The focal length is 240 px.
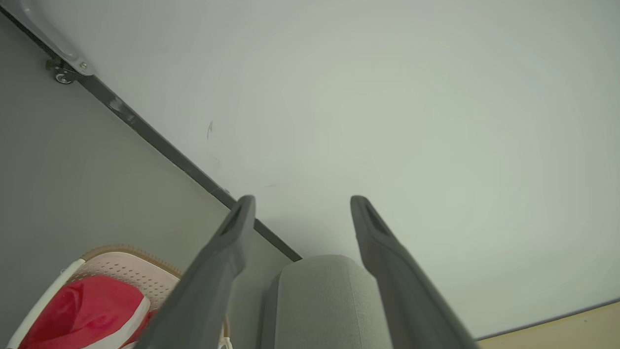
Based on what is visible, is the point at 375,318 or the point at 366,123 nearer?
the point at 375,318

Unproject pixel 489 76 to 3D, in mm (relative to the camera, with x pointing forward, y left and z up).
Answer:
(630, -477, 262)

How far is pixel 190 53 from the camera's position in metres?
0.580

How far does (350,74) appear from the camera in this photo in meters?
0.627

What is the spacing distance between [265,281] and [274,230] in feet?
0.633

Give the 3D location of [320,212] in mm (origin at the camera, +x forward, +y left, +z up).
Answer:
(898, -39, -145)

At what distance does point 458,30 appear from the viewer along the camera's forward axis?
0.573m

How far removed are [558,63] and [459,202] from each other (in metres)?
0.493

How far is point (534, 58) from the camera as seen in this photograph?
60.2 cm

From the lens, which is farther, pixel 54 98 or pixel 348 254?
pixel 348 254

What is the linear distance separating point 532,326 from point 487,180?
1.260 metres

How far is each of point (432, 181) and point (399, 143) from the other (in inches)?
8.22

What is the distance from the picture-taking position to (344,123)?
698 millimetres

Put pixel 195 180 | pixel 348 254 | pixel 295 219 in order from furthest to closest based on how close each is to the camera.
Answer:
pixel 348 254
pixel 295 219
pixel 195 180

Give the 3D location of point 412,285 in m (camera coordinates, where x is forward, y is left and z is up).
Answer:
(0.062, -0.027, -0.030)

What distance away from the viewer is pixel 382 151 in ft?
2.467

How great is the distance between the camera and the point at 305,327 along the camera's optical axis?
0.568m

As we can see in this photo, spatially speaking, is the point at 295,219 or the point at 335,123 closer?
the point at 335,123

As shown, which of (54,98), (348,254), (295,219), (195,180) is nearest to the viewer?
(54,98)

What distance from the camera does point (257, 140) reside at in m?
0.721

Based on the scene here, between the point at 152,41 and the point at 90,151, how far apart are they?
29.7 cm

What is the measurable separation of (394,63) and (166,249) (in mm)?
747

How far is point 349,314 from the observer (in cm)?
55.9
